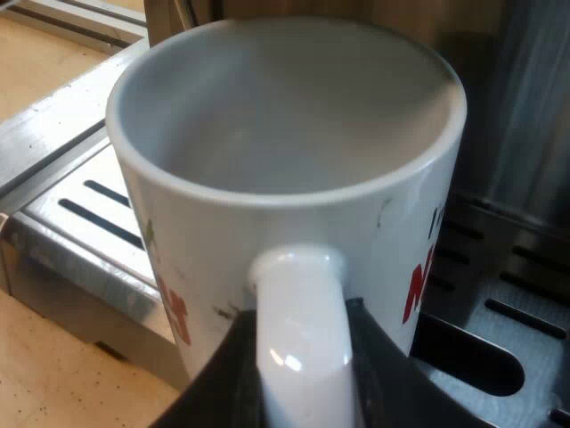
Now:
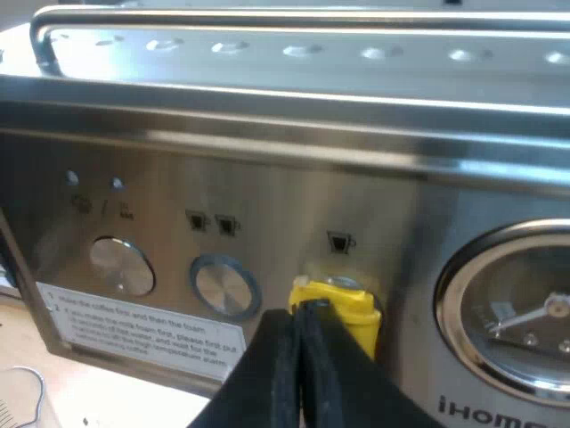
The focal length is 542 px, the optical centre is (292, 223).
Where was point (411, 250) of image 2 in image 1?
out of view
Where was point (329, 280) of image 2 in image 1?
out of view
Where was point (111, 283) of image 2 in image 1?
out of view
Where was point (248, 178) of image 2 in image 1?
out of view
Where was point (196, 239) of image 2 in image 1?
out of view
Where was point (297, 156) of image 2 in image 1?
out of view
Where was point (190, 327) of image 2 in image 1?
out of view
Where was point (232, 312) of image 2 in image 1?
out of view
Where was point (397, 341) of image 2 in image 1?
out of view
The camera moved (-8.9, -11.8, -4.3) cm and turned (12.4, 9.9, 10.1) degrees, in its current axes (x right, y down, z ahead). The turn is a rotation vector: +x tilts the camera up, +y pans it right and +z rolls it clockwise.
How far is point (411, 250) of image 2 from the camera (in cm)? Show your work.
Match in image 1: out of view, so can't triangulate
Estimated depth ≈ 10.8 cm
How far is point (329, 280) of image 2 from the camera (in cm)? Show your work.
Match in image 1: out of view, so can't triangulate
Estimated depth ≈ 11.9 cm
